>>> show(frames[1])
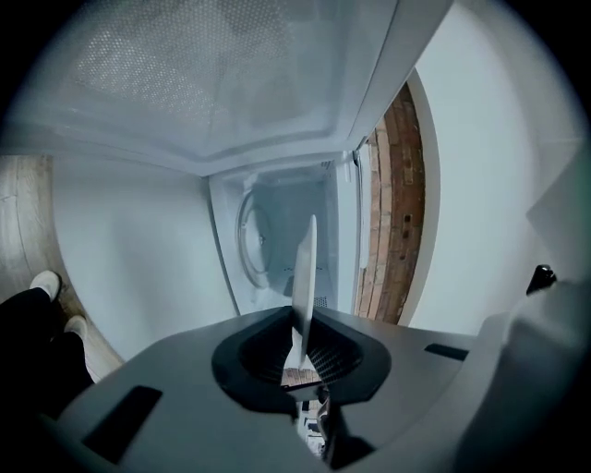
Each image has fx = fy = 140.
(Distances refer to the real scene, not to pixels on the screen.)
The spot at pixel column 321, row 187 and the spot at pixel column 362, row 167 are 252 millimetres apart.
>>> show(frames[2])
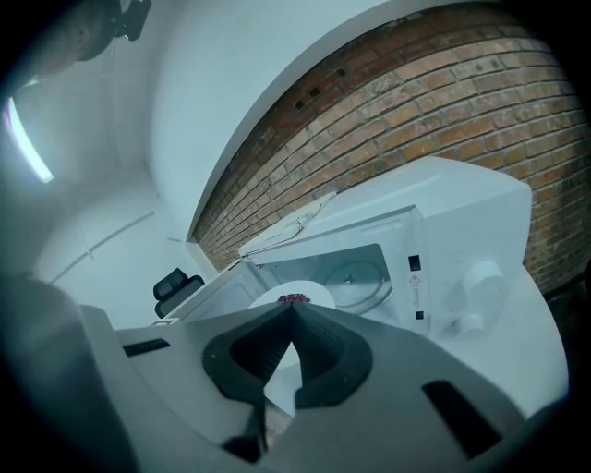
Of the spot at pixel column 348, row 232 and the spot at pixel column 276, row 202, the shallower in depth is the spot at pixel column 348, row 232.
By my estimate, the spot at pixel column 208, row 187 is 832 millimetres from the camera.
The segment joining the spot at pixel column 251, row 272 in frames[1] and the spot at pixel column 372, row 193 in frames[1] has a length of 564 millimetres.
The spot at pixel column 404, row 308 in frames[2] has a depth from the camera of 159 millimetres.
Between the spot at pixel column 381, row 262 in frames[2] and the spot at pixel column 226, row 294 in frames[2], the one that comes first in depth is the spot at pixel column 226, row 294 in frames[2].
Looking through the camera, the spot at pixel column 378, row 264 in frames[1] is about 624 millimetres away.
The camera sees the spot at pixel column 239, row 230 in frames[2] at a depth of 1095 millimetres.
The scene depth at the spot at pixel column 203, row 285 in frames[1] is 199 millimetres.
